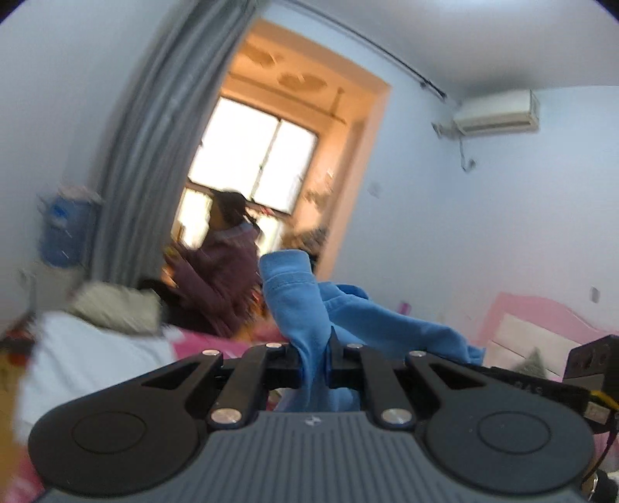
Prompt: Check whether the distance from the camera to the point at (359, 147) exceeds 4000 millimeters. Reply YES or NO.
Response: NO

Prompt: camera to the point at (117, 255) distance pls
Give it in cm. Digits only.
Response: 139.7

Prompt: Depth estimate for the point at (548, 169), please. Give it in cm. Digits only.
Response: 136.7

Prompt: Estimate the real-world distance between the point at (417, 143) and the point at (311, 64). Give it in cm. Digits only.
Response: 137.4

